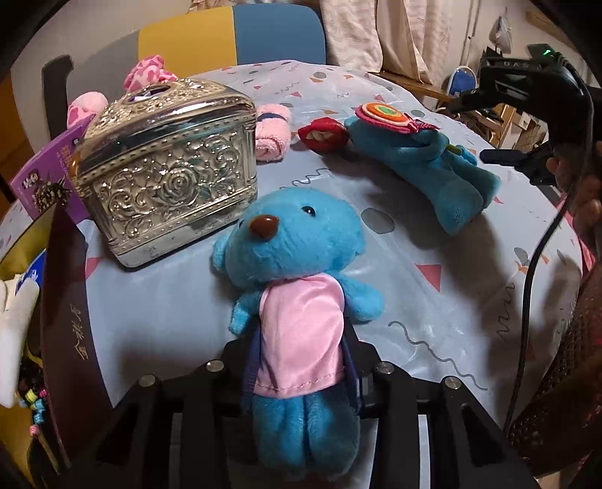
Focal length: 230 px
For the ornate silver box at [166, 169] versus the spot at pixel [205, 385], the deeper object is the ornate silver box at [166, 169].
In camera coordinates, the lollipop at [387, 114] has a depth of 6.9 inches.
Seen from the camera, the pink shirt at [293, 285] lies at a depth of 4.0 inches.
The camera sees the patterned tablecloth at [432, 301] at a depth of 5.5 inches.
